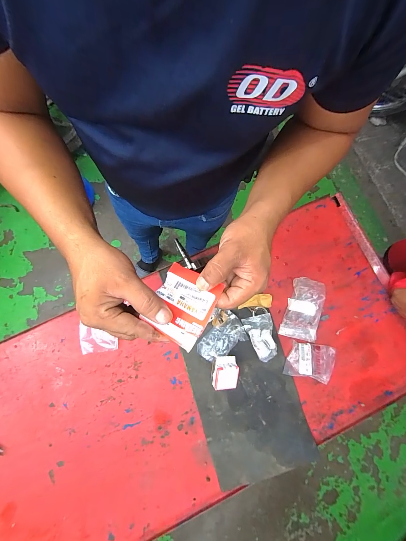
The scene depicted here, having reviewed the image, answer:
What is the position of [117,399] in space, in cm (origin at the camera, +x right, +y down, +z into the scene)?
(-22.5, 33.6, 61.8)

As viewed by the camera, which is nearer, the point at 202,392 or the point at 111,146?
the point at 111,146

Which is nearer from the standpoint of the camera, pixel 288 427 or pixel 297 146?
pixel 297 146

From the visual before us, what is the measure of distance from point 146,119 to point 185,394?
0.618 m

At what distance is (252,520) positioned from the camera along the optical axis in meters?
1.137

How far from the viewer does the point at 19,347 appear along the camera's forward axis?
24.89 inches

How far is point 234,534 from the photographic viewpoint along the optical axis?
1123 millimetres

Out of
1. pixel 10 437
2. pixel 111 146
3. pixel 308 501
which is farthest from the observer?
pixel 308 501

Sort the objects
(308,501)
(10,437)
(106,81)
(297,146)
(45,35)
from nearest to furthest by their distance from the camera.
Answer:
(45,35)
(106,81)
(297,146)
(10,437)
(308,501)

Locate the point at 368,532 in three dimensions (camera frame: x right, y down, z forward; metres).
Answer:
(0.780, 1.235, 1.115)

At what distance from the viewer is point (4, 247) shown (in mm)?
1337

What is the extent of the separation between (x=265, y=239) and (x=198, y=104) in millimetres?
151

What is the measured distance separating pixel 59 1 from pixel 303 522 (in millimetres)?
1789

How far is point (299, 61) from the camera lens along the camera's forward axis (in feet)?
0.616

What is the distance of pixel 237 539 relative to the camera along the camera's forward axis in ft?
3.659

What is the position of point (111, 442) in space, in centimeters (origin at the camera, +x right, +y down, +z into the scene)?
(-23.4, 43.9, 60.2)

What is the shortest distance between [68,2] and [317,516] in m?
1.793

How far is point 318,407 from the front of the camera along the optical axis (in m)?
0.623

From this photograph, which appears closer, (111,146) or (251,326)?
(111,146)

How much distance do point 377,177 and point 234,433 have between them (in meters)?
1.761

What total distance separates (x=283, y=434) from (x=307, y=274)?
0.425 metres

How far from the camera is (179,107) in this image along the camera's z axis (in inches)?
8.80

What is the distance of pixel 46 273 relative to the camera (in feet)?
4.343
